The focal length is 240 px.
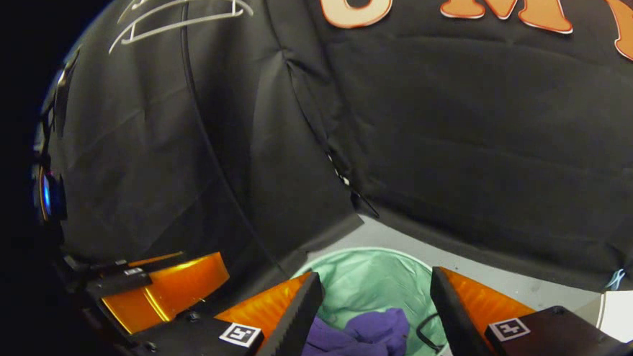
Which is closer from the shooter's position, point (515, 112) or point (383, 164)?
point (515, 112)

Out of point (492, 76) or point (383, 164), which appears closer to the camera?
point (492, 76)

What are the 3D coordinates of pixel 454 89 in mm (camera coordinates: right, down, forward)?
(379, -296, 528)

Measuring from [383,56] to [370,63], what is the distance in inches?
2.27

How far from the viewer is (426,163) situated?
74.1 centimetres

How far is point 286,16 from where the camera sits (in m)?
0.711

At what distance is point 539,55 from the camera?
0.293 metres

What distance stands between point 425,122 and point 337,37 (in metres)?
0.468

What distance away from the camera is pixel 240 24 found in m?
0.680

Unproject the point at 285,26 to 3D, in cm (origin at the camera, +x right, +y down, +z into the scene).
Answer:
(-16.8, -68.1, 74.3)

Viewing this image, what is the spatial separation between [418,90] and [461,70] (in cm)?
15.5

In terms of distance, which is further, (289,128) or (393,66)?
(289,128)

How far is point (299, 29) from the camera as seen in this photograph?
2.444ft

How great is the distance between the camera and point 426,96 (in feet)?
1.985

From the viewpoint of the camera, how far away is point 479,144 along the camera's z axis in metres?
0.565

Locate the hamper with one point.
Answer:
(369, 278)

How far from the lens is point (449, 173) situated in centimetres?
69.5

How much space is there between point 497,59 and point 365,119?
1.708ft
